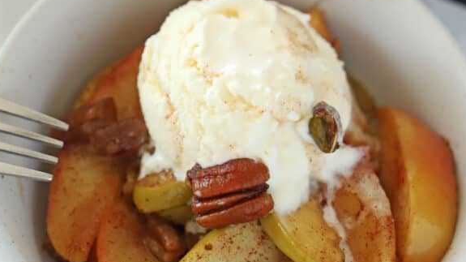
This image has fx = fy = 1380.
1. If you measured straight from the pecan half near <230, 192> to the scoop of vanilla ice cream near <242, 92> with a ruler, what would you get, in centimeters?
About 3.0 cm
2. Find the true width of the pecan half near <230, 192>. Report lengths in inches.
About 0.7 in
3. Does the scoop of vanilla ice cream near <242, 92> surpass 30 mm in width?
Yep
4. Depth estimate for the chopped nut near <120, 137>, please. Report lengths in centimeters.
About 41.0 cm
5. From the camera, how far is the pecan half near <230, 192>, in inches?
About 15.1 in
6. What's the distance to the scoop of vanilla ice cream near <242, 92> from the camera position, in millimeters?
About 397 mm
